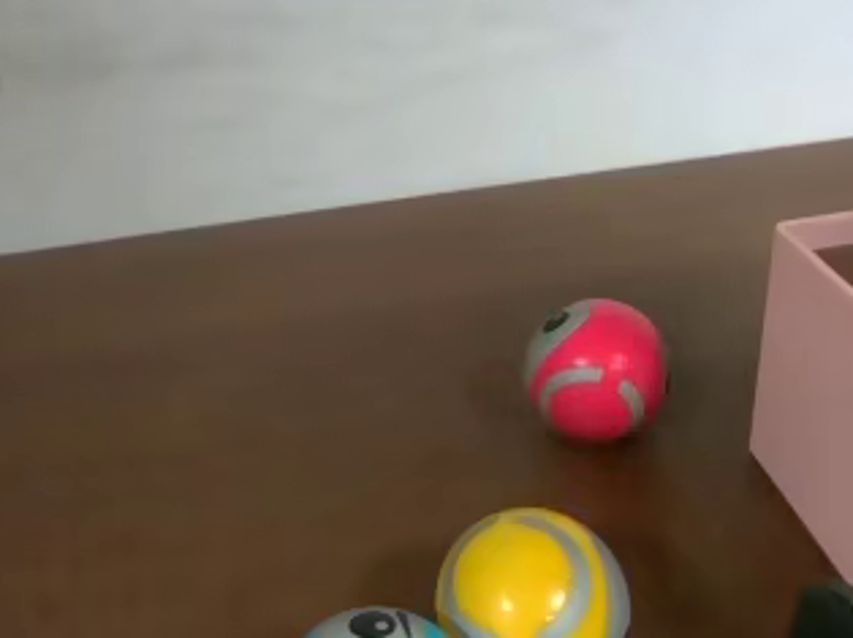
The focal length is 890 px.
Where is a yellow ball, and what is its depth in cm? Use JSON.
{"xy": [531, 579], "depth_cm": 25.0}
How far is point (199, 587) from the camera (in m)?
0.34
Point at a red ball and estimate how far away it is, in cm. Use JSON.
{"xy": [599, 348], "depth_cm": 35.0}
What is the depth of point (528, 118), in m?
0.60
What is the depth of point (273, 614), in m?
0.32
